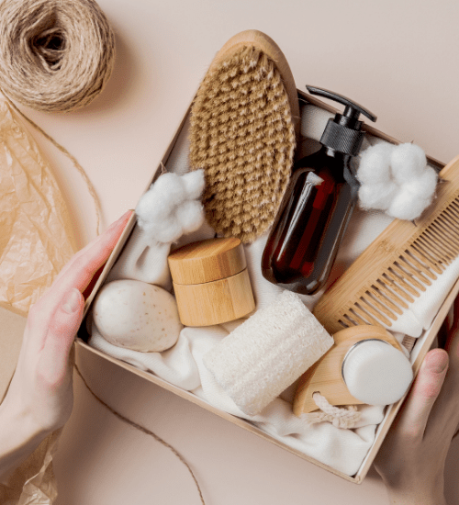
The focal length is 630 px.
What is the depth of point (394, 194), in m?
0.417
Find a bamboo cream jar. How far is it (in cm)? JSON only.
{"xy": [211, 282], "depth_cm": 40.9}
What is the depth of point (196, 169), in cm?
42.4
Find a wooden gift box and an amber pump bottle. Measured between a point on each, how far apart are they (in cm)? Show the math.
Wooden gift box: at (239, 421), depth ≈ 41.0 cm
Amber pump bottle: at (317, 206), depth ≈ 41.2 cm
Difference in the image plane ≈ 14.8 cm
Depth difference = 41.2 - 41.0 = 0.2 cm
Total distance = sqrt(difference in the image plane^2 + depth difference^2) = sqrt(14.8^2 + 0.2^2) = 14.8 cm
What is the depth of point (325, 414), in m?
0.424
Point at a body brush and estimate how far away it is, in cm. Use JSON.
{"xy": [245, 135], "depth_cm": 40.3}
